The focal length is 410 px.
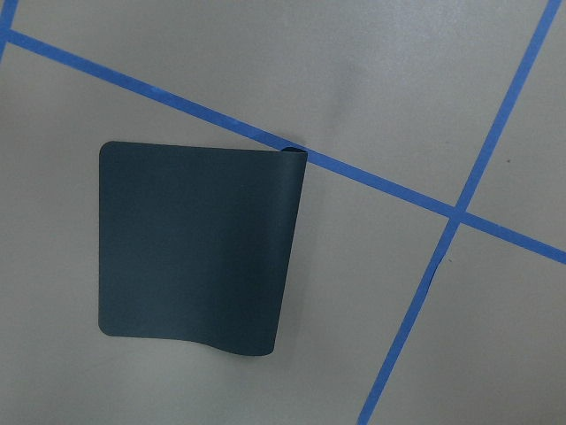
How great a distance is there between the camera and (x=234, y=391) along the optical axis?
362 millimetres

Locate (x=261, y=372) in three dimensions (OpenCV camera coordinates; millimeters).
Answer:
(-19, 142, 360)

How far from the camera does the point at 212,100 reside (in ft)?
1.07

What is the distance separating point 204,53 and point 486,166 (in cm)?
24.7

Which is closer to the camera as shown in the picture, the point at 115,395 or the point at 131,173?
the point at 131,173

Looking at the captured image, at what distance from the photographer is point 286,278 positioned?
34.8cm

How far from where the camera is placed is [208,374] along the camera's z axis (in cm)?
35.9

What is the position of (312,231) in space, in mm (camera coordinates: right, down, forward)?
(25, 17, 344)

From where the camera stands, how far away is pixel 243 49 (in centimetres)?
32.1

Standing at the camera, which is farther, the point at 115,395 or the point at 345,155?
the point at 115,395

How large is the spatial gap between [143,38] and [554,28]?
327 millimetres

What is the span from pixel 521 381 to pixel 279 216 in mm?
268

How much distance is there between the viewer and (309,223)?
1.124 feet

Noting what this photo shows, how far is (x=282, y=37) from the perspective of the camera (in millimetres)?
321

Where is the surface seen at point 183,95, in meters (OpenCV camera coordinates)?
(-0.079, -0.092, 0.325)

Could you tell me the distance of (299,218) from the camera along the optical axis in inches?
13.45

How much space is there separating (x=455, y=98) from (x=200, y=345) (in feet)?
0.98

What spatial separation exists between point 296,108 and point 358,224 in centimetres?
10.9

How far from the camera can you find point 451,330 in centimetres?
35.9

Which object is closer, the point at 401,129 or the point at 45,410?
the point at 401,129

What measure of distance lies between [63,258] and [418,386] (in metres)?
0.33
